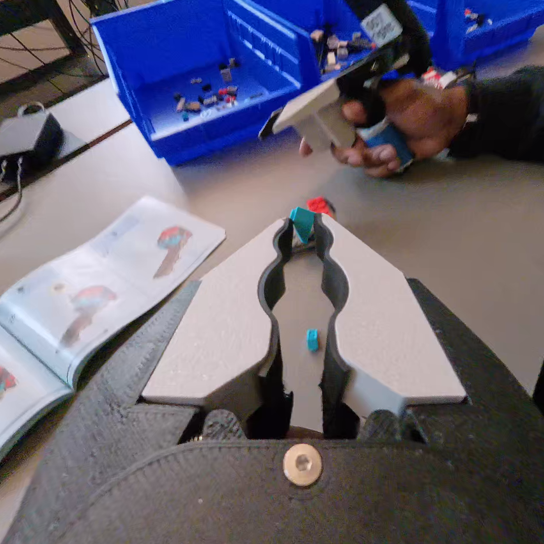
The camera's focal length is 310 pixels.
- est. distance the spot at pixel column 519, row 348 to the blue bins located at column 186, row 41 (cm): 65
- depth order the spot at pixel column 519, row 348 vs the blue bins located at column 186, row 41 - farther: blue bins located at column 186, row 41
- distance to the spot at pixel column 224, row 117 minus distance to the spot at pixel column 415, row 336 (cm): 30
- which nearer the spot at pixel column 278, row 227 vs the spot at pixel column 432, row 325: spot at pixel column 432, row 325
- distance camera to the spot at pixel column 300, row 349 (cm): 26
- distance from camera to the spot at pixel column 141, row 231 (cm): 36
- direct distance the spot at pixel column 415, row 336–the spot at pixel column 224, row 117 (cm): 38
